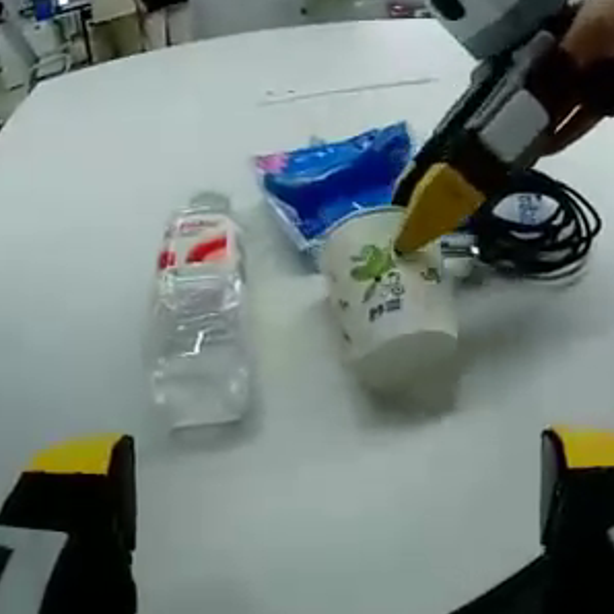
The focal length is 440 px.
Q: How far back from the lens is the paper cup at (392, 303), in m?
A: around 0.209 m
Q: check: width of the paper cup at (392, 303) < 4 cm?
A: no
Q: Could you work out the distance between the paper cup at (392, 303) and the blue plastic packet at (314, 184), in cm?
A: around 13.1 cm
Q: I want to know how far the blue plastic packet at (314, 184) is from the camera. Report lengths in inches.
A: around 12.2 in
